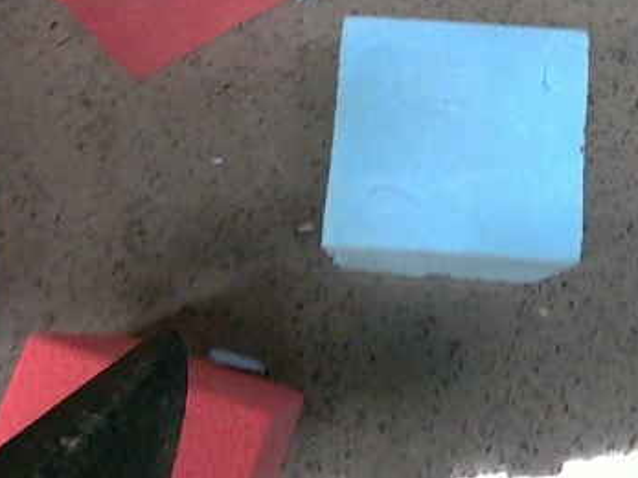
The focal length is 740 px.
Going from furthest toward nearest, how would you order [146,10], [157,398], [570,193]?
1. [146,10]
2. [570,193]
3. [157,398]

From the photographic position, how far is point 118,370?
0.091m

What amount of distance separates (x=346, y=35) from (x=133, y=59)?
0.267ft

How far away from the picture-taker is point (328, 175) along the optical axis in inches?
9.19

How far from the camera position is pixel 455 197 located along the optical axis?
16.9 centimetres

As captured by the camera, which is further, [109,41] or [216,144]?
[216,144]

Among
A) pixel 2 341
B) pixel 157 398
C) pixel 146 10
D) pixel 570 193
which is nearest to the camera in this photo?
pixel 157 398

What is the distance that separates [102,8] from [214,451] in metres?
0.115

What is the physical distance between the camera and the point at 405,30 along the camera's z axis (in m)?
0.177

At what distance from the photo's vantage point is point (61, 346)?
170 millimetres

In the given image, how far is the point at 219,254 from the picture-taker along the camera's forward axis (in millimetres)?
232

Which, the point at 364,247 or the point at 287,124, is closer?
the point at 364,247

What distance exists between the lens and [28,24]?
25.0 centimetres

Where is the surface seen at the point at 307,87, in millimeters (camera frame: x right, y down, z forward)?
(-3, -49, 239)

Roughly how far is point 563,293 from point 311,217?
82 mm

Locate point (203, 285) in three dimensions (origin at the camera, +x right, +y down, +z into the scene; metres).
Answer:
(-0.034, 0.014, 0.230)

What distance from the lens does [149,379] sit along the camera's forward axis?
0.091 m

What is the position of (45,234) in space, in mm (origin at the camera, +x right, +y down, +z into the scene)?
(-83, -2, 237)

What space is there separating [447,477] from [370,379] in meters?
0.037

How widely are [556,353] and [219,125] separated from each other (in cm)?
12.8

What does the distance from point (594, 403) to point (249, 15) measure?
0.164 meters

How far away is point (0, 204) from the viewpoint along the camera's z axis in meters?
0.240

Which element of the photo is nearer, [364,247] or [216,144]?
[364,247]
